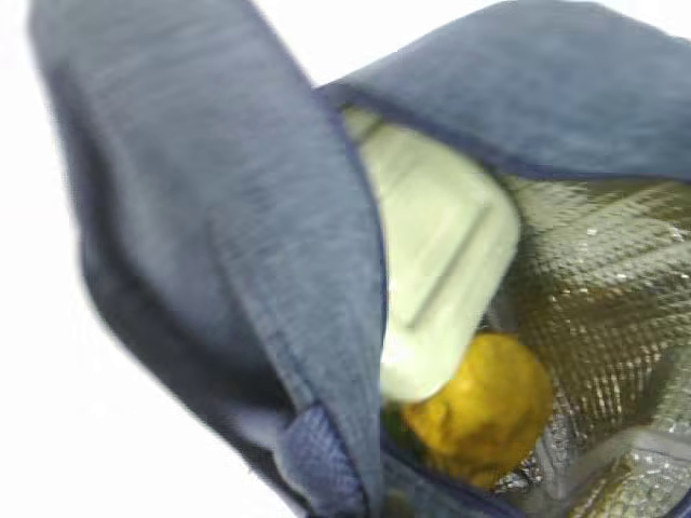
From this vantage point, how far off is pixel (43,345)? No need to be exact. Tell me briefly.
Close to 323 mm.
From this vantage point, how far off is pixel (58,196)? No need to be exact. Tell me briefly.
Close to 328 mm.
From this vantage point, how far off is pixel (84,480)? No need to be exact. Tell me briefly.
Close to 314 mm.
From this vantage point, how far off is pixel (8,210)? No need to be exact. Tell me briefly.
Close to 329 mm.
